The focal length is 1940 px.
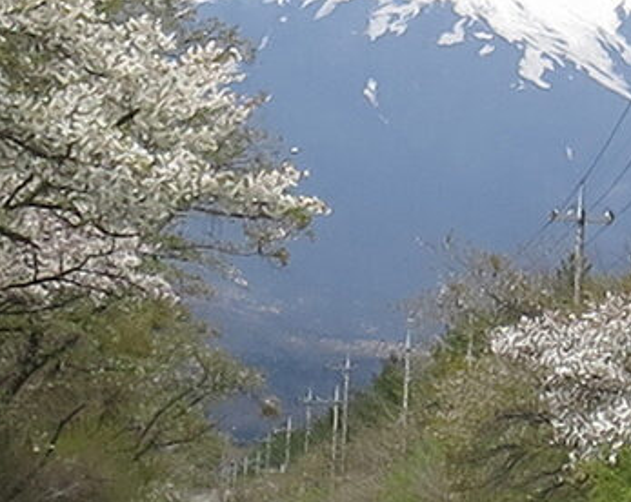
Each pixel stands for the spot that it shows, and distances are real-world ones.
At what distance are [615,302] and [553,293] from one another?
69.0 ft

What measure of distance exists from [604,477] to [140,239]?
2124 cm

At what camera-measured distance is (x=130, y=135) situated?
14413mm

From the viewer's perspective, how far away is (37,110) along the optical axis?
12611 mm

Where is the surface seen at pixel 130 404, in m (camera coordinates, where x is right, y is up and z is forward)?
(-3.70, -3.07, 38.71)

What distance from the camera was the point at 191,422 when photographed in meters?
47.7

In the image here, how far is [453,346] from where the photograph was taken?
2812 inches

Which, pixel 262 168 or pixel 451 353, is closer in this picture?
pixel 262 168

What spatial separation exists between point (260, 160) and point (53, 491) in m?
18.2

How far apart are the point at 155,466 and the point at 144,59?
36.4 metres

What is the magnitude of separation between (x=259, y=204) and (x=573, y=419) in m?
21.4

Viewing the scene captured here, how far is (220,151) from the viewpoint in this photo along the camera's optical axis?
20233 mm

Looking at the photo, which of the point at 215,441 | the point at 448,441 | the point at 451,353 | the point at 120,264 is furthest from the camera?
the point at 451,353

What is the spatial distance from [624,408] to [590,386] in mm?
3039

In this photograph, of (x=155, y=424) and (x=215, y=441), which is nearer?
(x=155, y=424)

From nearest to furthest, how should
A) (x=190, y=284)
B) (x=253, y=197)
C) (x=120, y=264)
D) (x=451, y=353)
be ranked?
(x=253, y=197) → (x=120, y=264) → (x=190, y=284) → (x=451, y=353)

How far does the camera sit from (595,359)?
34.8m

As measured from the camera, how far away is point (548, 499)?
45900 mm

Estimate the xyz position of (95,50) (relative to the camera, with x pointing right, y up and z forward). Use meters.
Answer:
(-1.53, 1.39, 13.46)

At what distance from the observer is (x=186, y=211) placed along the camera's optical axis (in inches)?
634

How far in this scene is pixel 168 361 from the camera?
35703 mm

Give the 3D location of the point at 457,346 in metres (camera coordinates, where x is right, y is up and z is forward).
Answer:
(5.10, -3.43, 69.86)

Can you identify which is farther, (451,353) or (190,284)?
(451,353)
